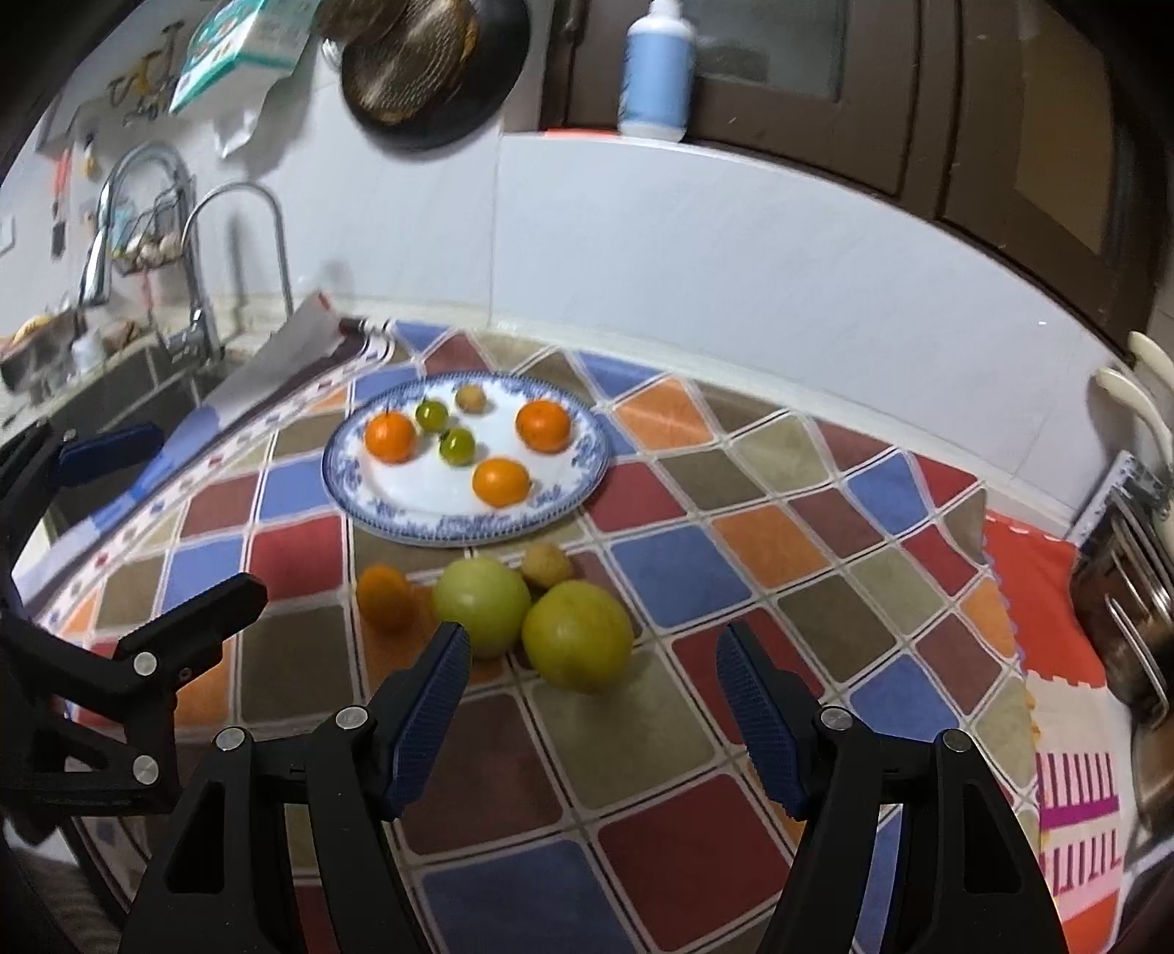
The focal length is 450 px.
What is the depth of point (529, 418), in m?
0.328
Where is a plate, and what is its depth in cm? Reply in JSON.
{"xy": [422, 501], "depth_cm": 28.9}
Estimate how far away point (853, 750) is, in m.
0.062
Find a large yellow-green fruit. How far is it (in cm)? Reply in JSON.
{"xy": [577, 634], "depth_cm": 18.3}
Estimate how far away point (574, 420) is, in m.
0.368
